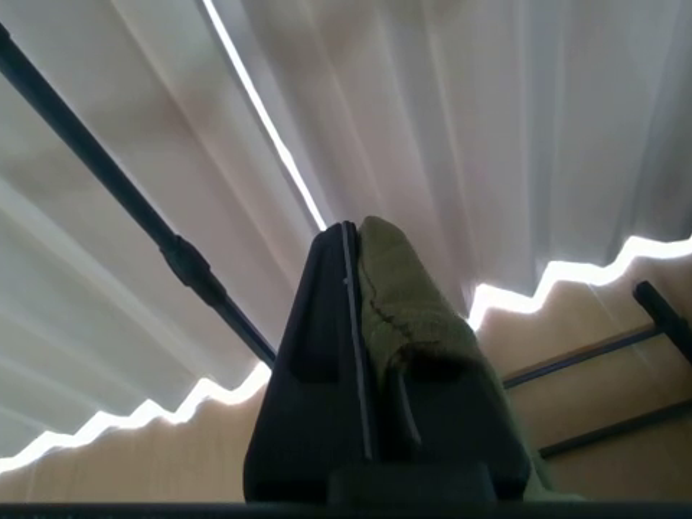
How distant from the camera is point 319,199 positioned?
31.50 inches

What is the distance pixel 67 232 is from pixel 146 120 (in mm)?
281

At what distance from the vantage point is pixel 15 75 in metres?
0.292

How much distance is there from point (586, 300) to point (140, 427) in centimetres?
118.3

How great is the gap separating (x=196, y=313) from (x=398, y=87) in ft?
2.060

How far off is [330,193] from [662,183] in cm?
68.7

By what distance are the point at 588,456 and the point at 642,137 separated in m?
0.612

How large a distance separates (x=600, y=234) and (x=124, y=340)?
1.076 m

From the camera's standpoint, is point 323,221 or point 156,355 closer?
point 323,221

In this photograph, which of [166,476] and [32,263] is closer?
[32,263]

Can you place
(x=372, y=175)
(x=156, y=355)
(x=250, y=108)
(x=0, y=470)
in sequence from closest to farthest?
(x=250, y=108)
(x=372, y=175)
(x=156, y=355)
(x=0, y=470)

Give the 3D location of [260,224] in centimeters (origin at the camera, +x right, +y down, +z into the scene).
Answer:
(-15.6, -6.5, 84.2)

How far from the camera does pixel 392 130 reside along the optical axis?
730 mm

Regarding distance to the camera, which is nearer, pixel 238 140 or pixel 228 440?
pixel 238 140

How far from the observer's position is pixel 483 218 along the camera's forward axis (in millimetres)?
931

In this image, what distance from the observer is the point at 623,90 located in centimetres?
77.8

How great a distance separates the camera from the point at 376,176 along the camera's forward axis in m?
0.803

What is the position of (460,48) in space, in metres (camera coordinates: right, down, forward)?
(0.161, -0.298, 0.663)

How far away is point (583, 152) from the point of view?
0.861m

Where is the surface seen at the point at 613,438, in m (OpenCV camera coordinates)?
(0.526, 0.354, 0.940)

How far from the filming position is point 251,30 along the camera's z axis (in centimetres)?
57.7

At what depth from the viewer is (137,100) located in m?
0.626

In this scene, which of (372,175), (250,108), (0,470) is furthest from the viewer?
(0,470)
